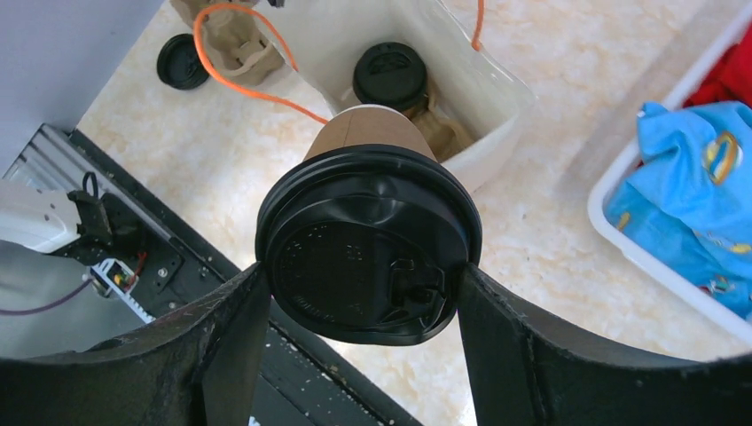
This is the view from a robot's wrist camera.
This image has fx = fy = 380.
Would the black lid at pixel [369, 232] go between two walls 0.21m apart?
Yep.
